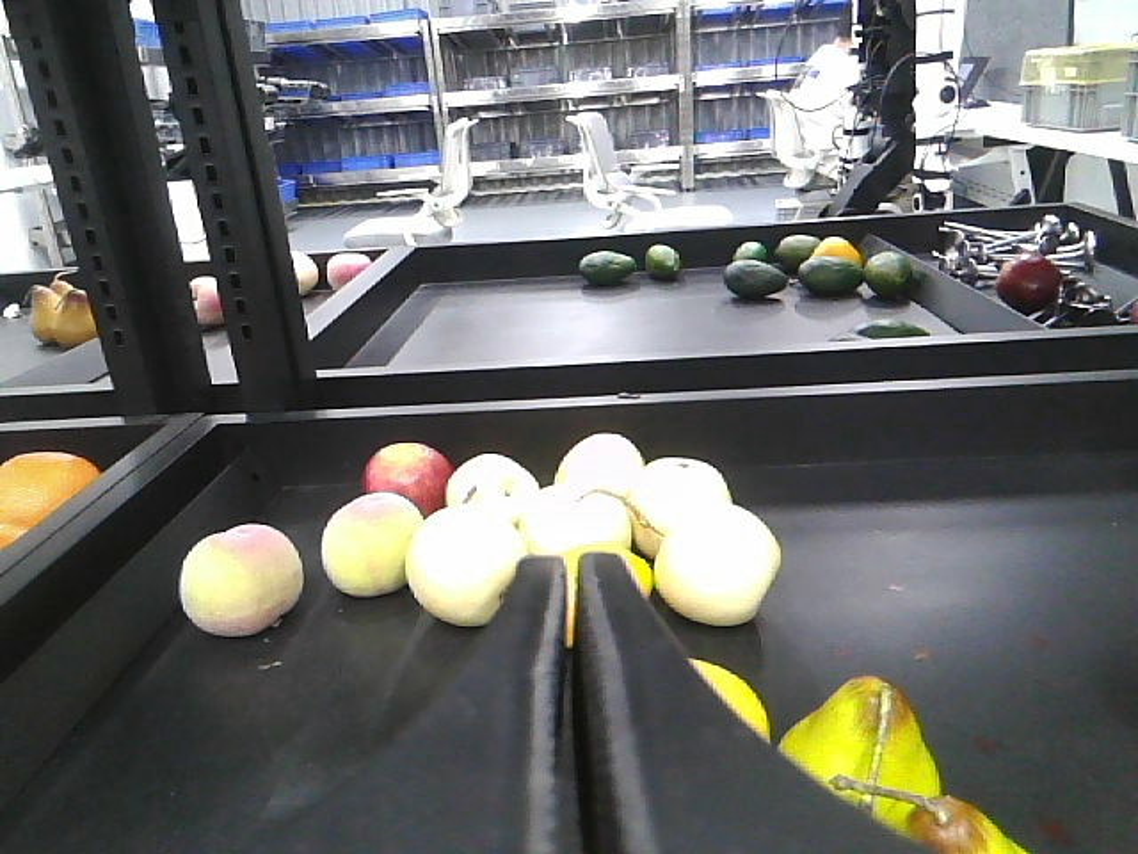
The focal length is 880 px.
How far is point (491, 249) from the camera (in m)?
1.575
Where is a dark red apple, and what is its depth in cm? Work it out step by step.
Location: (1028, 283)
Edge pixels: (1008, 261), (1050, 303)
Size in the image = √((1050 - 1008)² + (303 - 261)²) = 59 px
True size ≈ 7.3 cm
Distance from the camera = focal length × true size / size in the image = 880 × 7.3 / 59 = 108.9 cm
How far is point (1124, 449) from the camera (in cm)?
77.7
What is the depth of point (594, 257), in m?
1.483
